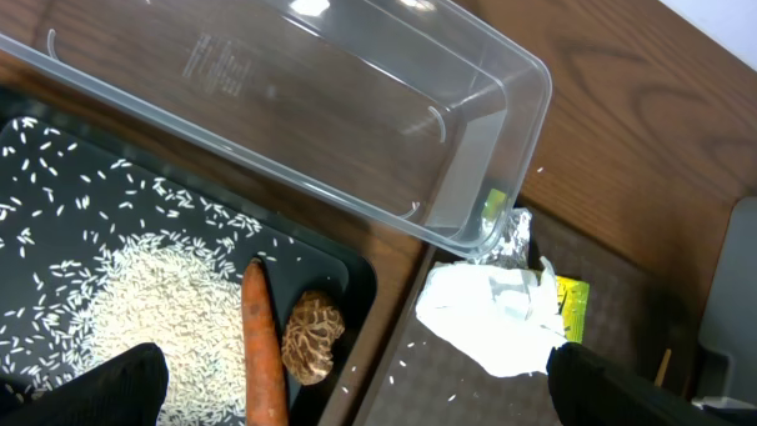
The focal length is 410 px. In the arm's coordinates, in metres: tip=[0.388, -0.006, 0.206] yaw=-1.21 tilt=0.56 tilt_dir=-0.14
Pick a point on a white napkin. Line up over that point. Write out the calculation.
White napkin: pixel (486, 307)
Going straight down, the gripper lands at: (274, 275)
Gap right in the picture ≈ 0.156 m
Gap up in the picture ≈ -0.025 m
Picture right, in the arm's axes = (cos(yaw), sin(yaw)) = (cos(-1.21), sin(-1.21)) = (0.353, -0.936)
Picture up, in the arm's axes = (-sin(yaw), cos(yaw)) = (0.936, 0.353)
Move = gap right × picture right + gap up × picture up = 0.156 × (0.353, -0.936) + (-0.025) × (0.936, 0.353) = (0.032, -0.155) m
New position = tip + move = (0.388, -0.006) + (0.032, -0.155) = (0.420, -0.161) m
Length of the move = √(0.032² + (-0.155)²) = 0.158 m
Already lined up (within 0.02 m)? 0.158 ≥ 0.02, so no
